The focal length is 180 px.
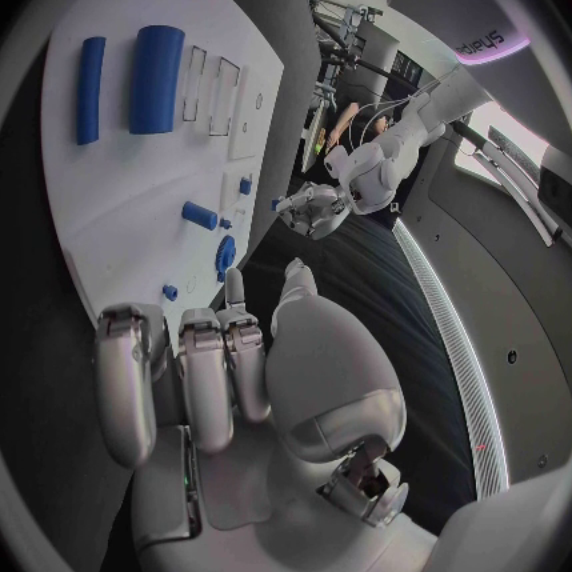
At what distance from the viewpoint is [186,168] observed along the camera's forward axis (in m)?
0.147

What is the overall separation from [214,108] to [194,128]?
3.4cm

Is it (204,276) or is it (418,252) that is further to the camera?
(418,252)

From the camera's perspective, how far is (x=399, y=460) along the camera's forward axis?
1.941ft

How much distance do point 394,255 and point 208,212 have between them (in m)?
2.499

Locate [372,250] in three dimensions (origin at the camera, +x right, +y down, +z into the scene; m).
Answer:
(0.976, -0.326, 1.883)

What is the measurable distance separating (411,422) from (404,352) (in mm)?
391

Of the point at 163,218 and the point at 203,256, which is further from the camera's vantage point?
the point at 203,256

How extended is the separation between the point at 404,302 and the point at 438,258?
0.855 meters

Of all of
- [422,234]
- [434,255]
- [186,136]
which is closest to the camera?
[186,136]

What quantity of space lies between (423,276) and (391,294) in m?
0.874

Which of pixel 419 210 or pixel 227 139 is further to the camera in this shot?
pixel 419 210

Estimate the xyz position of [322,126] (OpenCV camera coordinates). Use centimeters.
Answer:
(36.6, -128.9, 152.6)

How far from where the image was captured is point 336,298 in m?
1.090

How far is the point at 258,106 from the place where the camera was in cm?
21.8

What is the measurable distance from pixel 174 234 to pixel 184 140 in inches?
2.87

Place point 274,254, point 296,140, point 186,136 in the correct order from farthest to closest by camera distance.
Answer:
point 274,254, point 296,140, point 186,136

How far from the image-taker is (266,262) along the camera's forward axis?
1.074 m

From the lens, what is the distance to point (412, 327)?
1.236m

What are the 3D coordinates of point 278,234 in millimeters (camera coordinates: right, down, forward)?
(-57, -304, 1296)

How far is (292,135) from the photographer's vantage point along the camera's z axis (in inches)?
19.98

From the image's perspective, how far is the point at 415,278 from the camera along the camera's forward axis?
6.383 feet

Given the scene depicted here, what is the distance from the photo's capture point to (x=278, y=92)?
0.286 metres
